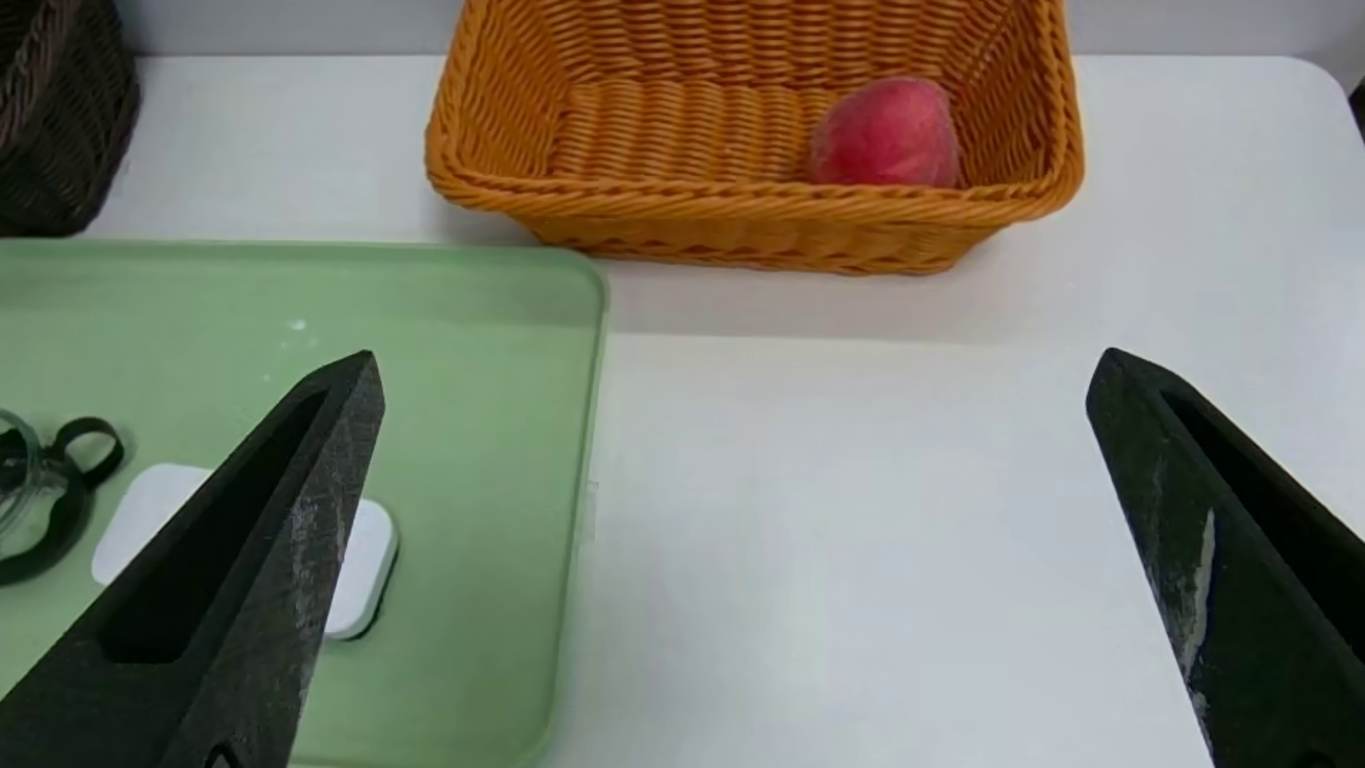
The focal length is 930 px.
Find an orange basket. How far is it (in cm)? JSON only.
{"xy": [661, 52], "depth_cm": 54.1}
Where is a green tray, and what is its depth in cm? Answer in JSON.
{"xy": [159, 338], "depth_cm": 49.2}
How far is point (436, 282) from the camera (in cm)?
49.6
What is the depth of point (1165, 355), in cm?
44.6
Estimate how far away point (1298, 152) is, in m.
0.50
